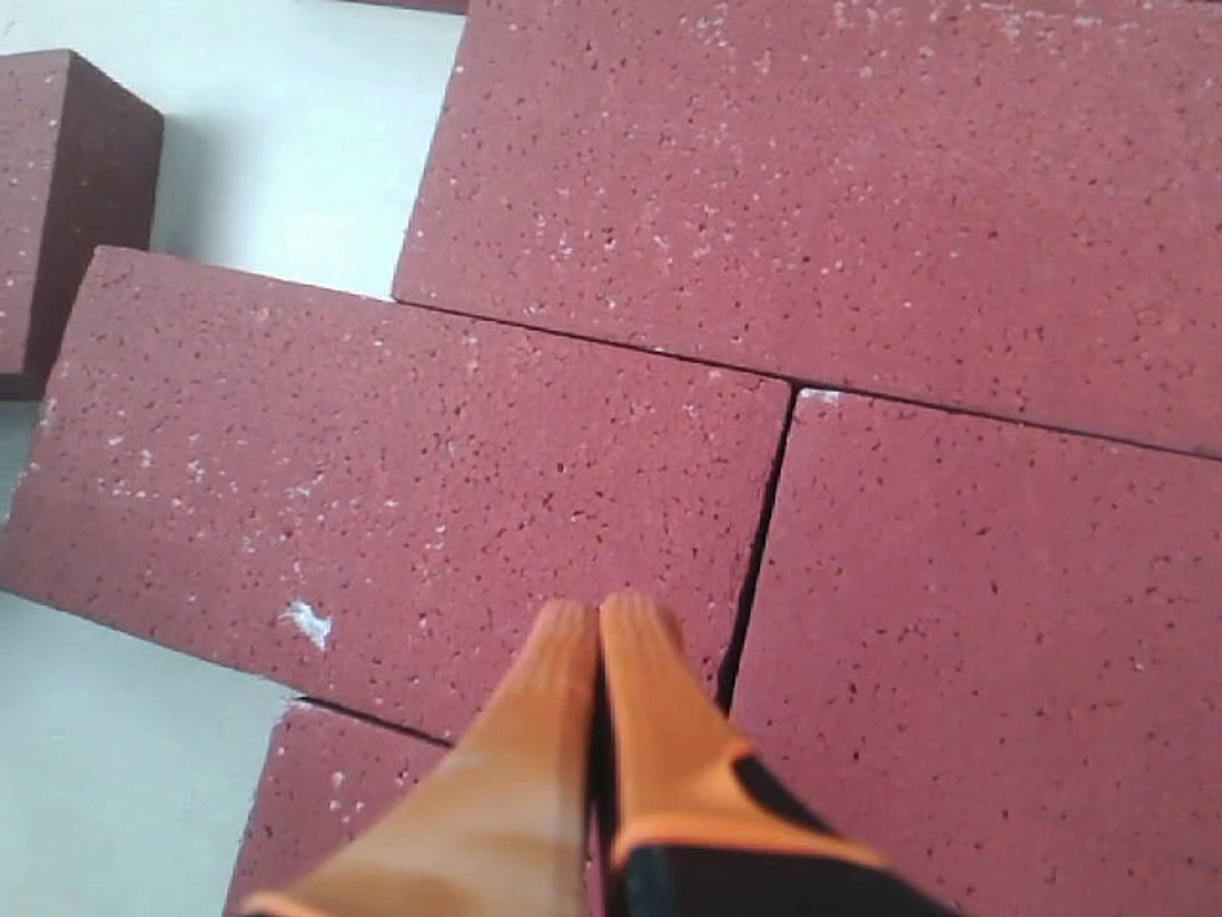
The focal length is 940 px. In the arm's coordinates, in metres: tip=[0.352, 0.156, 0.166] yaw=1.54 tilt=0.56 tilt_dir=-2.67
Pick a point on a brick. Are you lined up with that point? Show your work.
Brick: pixel (978, 677)
Where the gripper would land: (744, 601)
Error right in the picture ≈ 0.058 m
Error up in the picture ≈ -0.016 m
Picture right, in the arm's axes = (cos(yaw), sin(yaw)) = (cos(1.54), sin(1.54)) = (0.031, 1.000)
Picture up, in the arm's axes = (-sin(yaw), cos(yaw)) = (-1.000, 0.031)
Move = error right × picture right + error up × picture up = 0.058 × (0.031, 1.000) + (-0.016) × (-1.000, 0.031) = (0.018, 0.058) m
New position = tip + move = (0.352, 0.156) + (0.018, 0.058) = (0.370, 0.214) m
Length of the move = √(0.018² + 0.058²) = 0.061 m
Lined up (within 0.02 m)? 0.061 ≥ 0.02, so no
